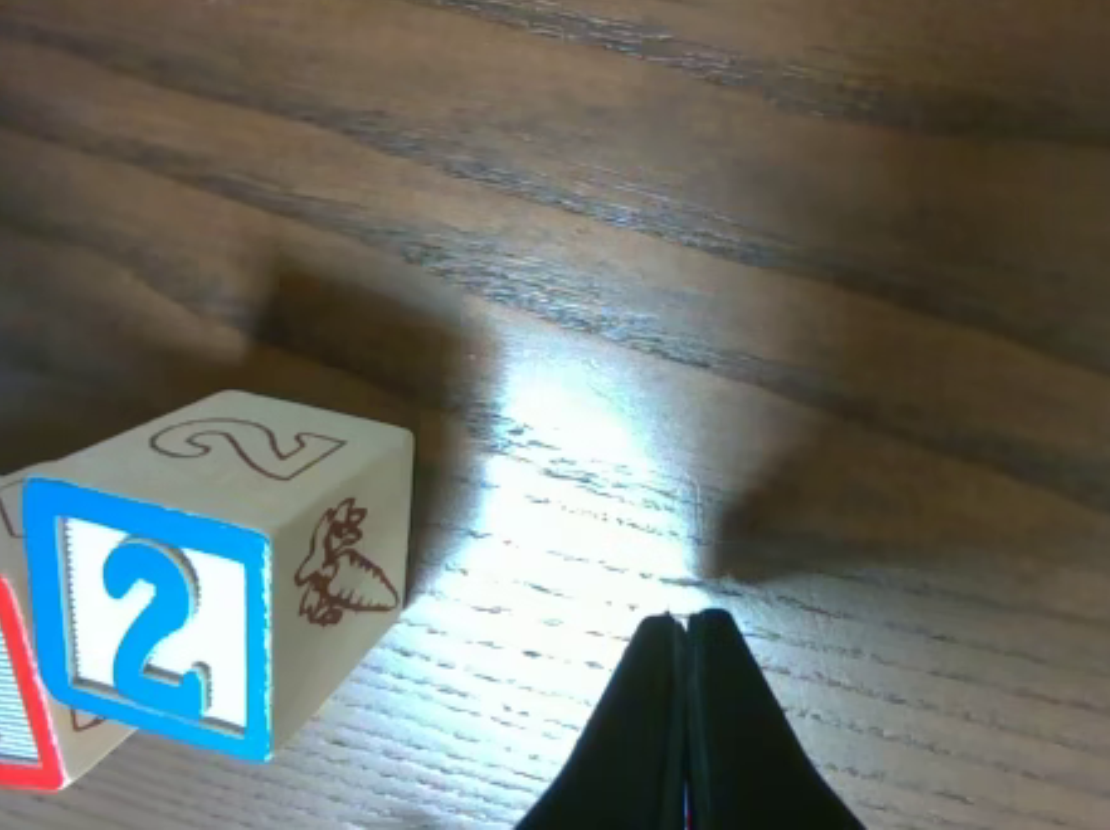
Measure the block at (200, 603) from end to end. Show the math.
Physical size ≈ 4.1 cm
Edges: (171, 736), (247, 395)
Apparent size = √((247 − 171)² + (736 − 395)²) = 349 px
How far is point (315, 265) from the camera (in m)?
0.105
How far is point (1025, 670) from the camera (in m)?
0.101
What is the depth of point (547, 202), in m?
0.097
